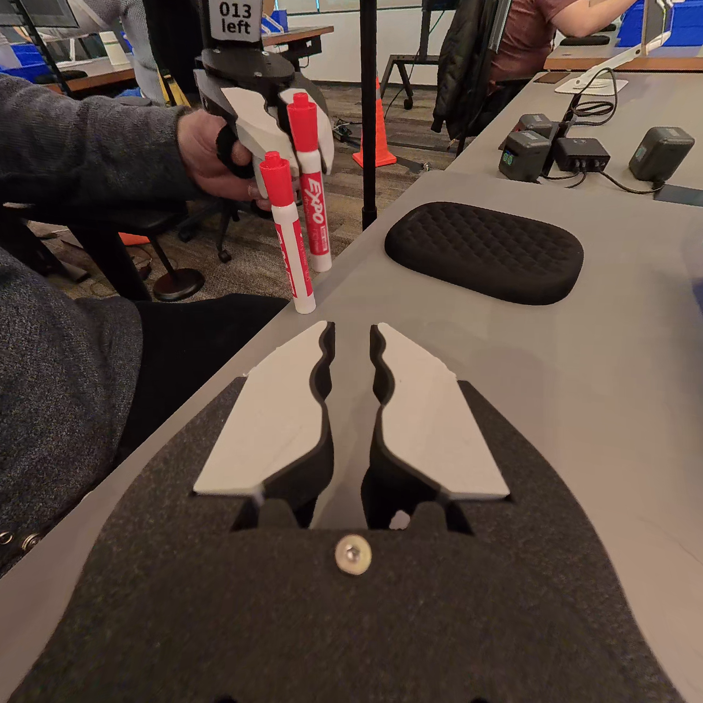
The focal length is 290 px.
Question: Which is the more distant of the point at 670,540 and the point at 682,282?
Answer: the point at 682,282

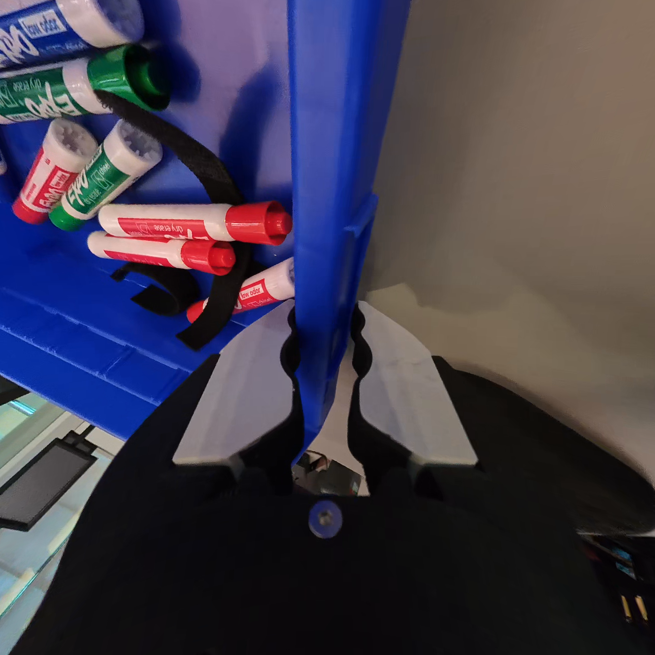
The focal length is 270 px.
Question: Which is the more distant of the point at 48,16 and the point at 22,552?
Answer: the point at 22,552

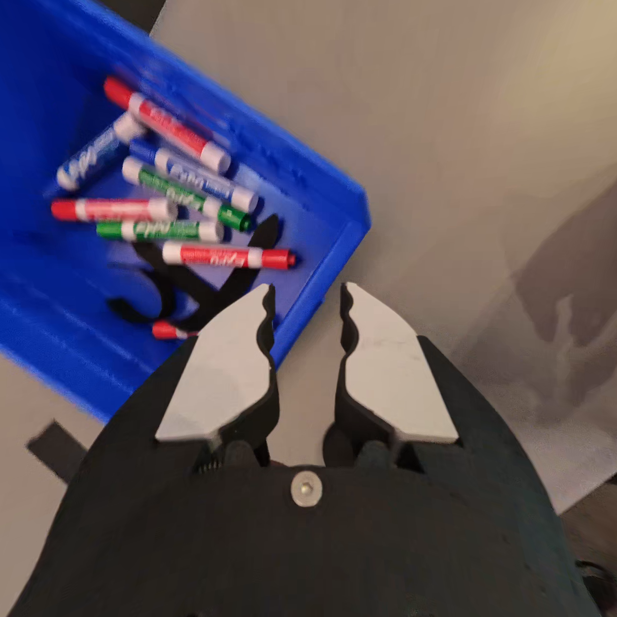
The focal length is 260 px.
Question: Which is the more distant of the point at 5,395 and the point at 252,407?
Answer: the point at 5,395

